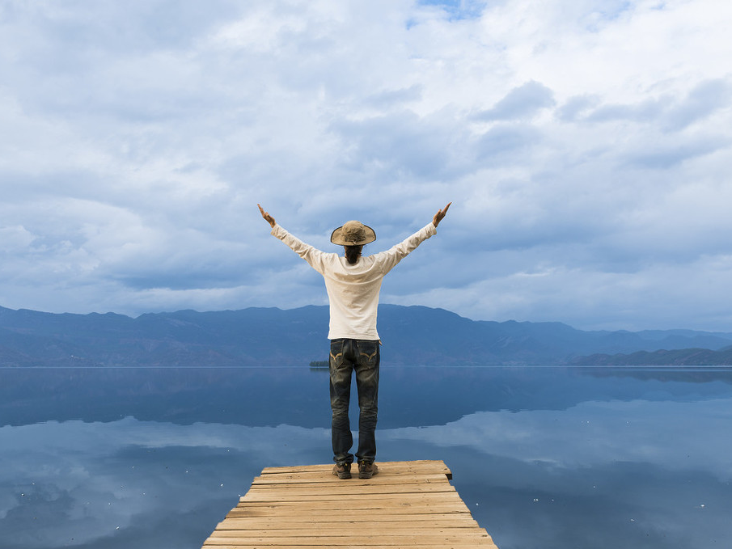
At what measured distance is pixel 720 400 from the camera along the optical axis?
66.3 m

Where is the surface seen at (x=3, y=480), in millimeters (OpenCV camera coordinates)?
(-16979, 9700, 24081)

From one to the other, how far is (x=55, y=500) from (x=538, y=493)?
1961 centimetres

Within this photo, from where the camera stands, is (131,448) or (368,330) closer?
(368,330)

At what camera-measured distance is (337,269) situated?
9.19 metres

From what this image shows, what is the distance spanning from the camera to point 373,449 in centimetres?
933

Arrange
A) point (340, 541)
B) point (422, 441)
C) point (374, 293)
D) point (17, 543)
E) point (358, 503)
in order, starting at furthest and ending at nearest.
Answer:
point (422, 441) > point (17, 543) > point (374, 293) > point (358, 503) > point (340, 541)

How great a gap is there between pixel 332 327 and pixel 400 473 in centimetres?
289

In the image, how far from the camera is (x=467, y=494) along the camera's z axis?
73.1 feet

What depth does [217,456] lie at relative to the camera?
2928cm

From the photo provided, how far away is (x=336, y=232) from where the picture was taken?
9.30m

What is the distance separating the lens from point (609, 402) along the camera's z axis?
64.2m

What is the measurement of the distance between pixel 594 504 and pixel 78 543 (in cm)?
1826

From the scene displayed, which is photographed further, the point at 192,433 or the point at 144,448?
the point at 192,433

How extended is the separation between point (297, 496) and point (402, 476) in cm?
201

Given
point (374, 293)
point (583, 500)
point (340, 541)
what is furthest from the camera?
point (583, 500)

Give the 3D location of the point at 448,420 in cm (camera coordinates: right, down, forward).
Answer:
(676, 1217, 4544)

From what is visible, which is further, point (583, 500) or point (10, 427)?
point (10, 427)

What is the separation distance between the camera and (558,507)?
20.8 m

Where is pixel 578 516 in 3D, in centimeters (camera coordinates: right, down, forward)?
(751, 863, 1978)

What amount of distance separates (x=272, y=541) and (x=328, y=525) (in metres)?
0.86

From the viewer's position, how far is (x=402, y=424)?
4151cm

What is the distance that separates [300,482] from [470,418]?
40211 millimetres
